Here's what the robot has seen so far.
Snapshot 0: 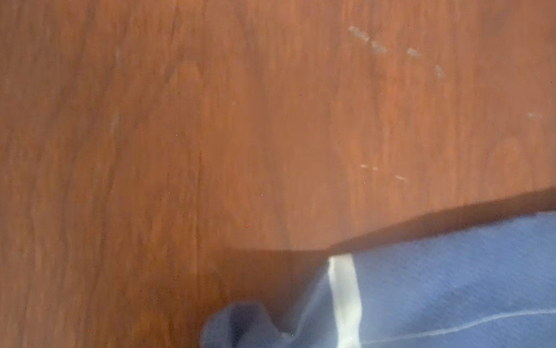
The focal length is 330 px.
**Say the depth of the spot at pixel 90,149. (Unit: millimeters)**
About 88mm.

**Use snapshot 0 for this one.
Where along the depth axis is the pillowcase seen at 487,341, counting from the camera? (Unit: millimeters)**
Roughly 117mm from the viewpoint.

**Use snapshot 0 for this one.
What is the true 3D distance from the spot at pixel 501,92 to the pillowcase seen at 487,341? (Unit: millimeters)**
Best guess: 77mm.

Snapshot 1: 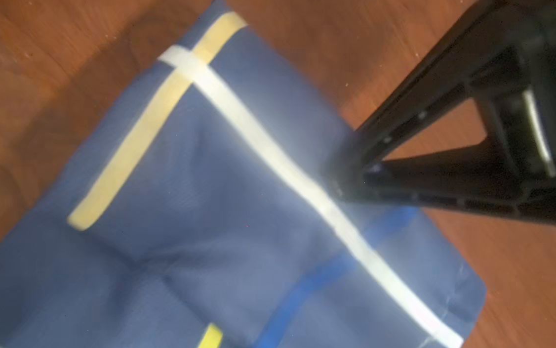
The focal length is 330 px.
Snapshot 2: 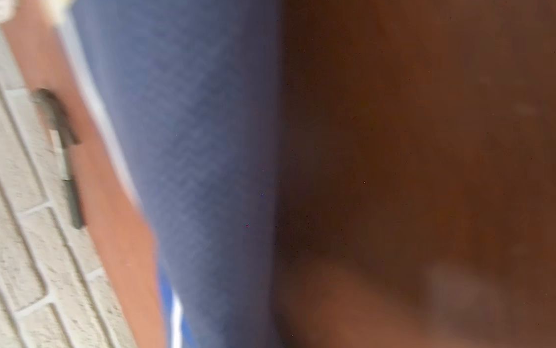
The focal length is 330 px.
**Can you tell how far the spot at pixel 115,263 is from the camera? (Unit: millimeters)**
About 404mm.

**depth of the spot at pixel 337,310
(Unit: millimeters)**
It's 132mm away.

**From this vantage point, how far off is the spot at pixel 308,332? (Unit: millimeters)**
It's about 151mm away.

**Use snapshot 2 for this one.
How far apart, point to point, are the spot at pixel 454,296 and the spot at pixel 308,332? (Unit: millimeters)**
My estimate is 74mm.

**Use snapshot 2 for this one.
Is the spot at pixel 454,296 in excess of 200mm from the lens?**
no

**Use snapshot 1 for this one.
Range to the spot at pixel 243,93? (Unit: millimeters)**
It's about 132mm away.

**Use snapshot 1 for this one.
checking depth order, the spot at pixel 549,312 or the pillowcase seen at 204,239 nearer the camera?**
The pillowcase seen at 204,239 is closer to the camera.

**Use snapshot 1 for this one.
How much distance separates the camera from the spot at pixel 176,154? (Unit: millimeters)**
I'd say 128mm.

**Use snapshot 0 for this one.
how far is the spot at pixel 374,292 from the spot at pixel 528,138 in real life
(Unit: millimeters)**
roughly 71mm

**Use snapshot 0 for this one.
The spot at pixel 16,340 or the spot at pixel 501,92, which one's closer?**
The spot at pixel 16,340, by the look of it.

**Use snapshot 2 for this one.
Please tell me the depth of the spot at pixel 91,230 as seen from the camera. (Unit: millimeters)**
It's roughly 447mm from the lens.

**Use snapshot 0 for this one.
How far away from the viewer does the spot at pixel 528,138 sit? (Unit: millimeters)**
It's 122mm away.

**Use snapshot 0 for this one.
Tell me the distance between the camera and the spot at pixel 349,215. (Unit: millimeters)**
Close to 110mm.

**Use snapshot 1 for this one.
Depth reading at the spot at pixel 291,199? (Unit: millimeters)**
Close to 135mm.

